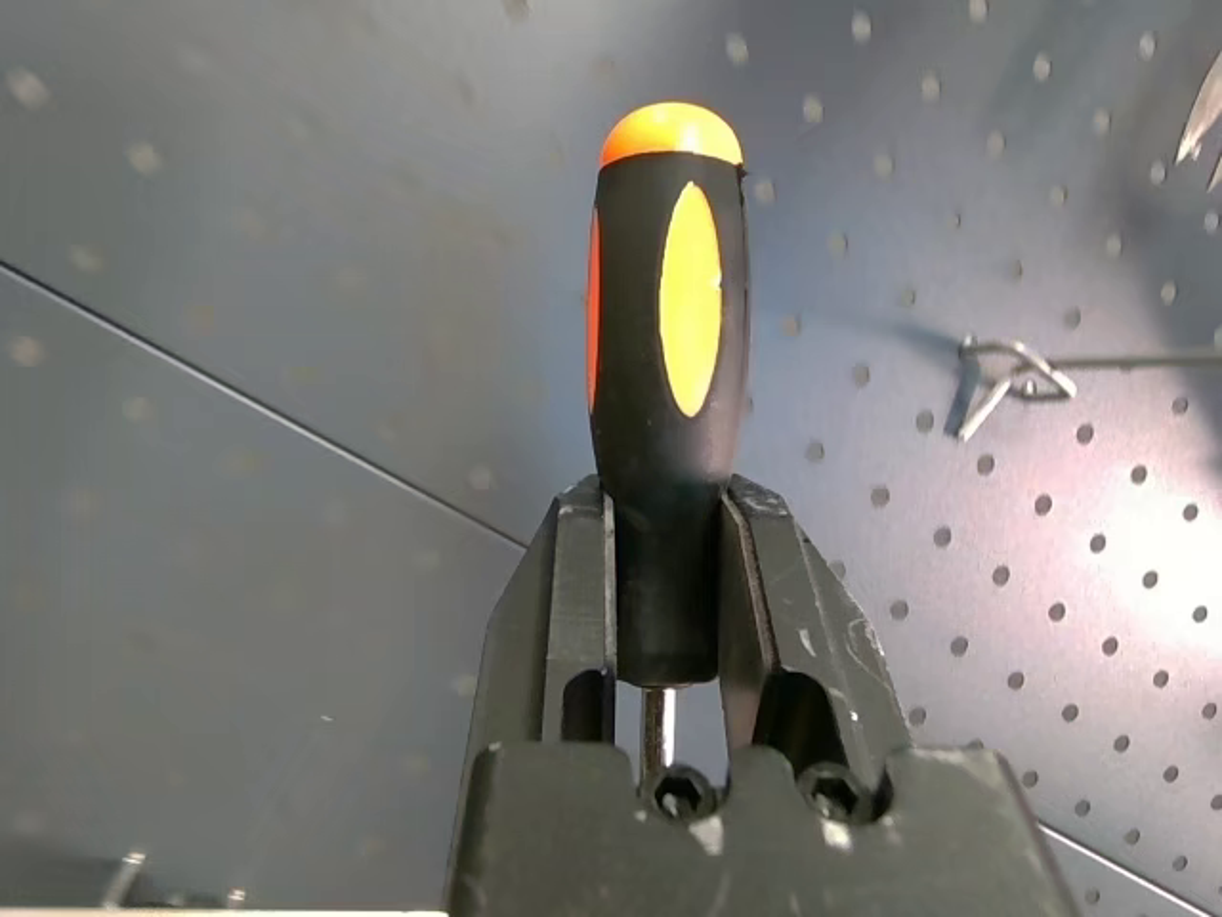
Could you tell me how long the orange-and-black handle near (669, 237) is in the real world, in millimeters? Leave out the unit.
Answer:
87
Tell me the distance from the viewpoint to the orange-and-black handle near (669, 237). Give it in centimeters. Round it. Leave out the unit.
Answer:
11
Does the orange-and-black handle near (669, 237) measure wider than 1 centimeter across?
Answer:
Yes.
